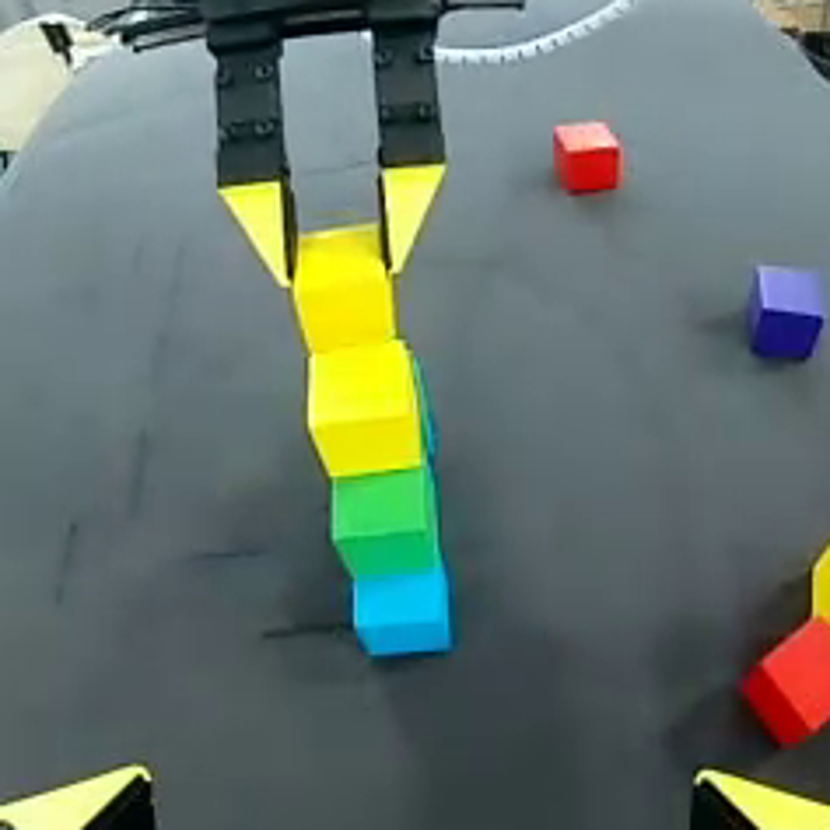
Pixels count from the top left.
(1) Suppose the purple cube @ [786, 295] gets carried past the green cube @ [379, 513] to its far side. Would it go left or right across the image?
Solution: Left.
(2) If you packed items into a bag while scanning the picture left to right, would the yellow cube @ [365, 425] go in after the red cube @ [810, 674]?
Solution: No.
(3) Would nudging the yellow cube @ [365, 425] rightward in the camera's view give it more room from the purple cube @ [786, 295]?
Solution: No.
(4) I want a half-size crop that includes the red cube @ [810, 674]. Which half do I discard, right or left?
Solution: Left.
